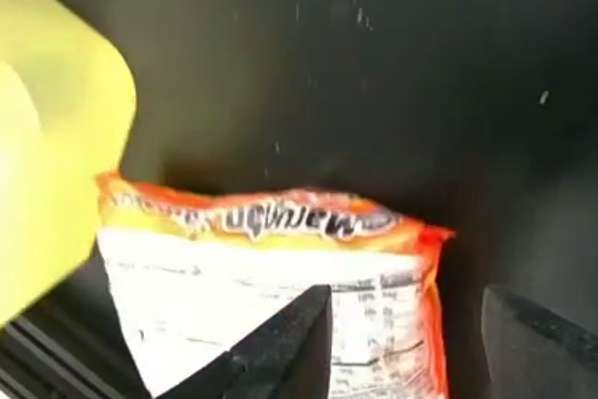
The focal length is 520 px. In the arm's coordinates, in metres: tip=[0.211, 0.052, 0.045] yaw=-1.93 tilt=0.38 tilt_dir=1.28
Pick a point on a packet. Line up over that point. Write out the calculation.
Packet: at (214, 259)
Going straight down, the gripper lands at: (461, 221)
Gap right in the image ≈ -0.066 m
Gap up in the image ≈ -0.009 m
Image right, in the arm's axes = (cos(yaw), sin(yaw)) = (cos(-1.93), sin(-1.93)) = (-0.352, -0.936)
Image up, in the arm's axes = (-sin(yaw), cos(yaw)) = (0.936, -0.352)
Move = gap right × image right + gap up × image up = -0.066 × (-0.352, -0.936) + (-0.009) × (0.936, -0.352) = (0.015, 0.065) m
Goal = tip + move = (0.211, 0.052) + (0.015, 0.065) = (0.226, 0.117) m
Distance to move = √(0.015² + 0.065²) = 0.067 m
Lined up before the move (within 0.02 m)? 0.067 ≥ 0.02, so no
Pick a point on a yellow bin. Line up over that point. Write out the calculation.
Yellow bin: at (26, 75)
Going straight down, the gripper lands at: (461, 221)
Gap right in the image ≈ -0.115 m
Gap up in the image ≈ 0.043 m
Image right, in the arm's axes = (cos(yaw), sin(yaw)) = (cos(-1.93), sin(-1.93)) = (-0.352, -0.936)
Image up, in the arm's axes = (-sin(yaw), cos(yaw)) = (0.936, -0.352)
Move = gap right × image right + gap up × image up = -0.115 × (-0.352, -0.936) + 0.043 × (0.936, -0.352) = (0.081, 0.093) m
Goal = tip + move = (0.211, 0.052) + (0.081, 0.093) = (0.292, 0.145) m
Distance to move = √(0.081² + 0.093²) = 0.123 m
Lined up before the move (within 0.02 m)? 0.123 ≥ 0.02, so no
